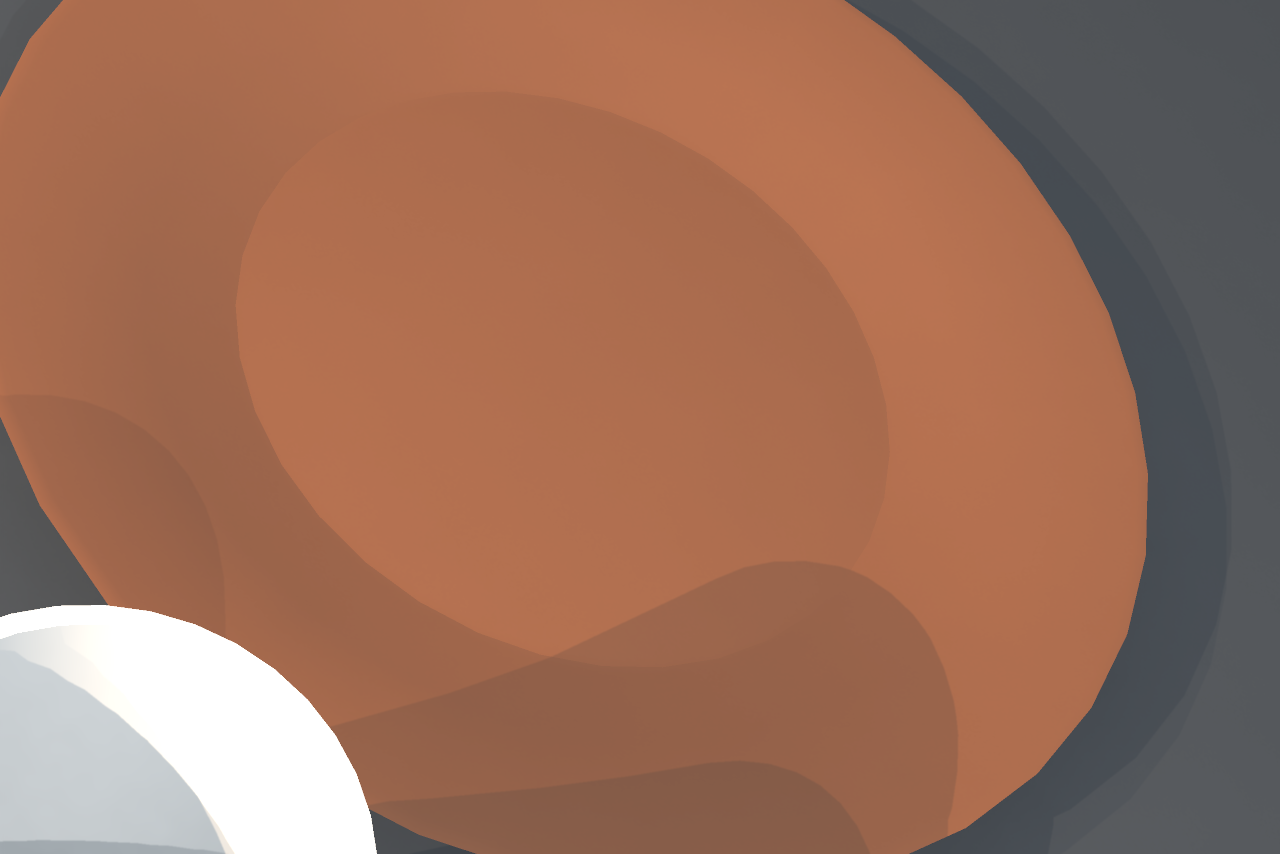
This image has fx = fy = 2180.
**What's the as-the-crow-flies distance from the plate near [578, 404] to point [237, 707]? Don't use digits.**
One hundred seventy-nine millimetres.

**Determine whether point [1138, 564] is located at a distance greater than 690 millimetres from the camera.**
No.

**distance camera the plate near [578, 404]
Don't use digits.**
Four hundred seventy-four millimetres.

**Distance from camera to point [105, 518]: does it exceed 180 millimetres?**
Yes.

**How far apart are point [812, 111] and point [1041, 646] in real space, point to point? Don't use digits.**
One hundred fifty-two millimetres.

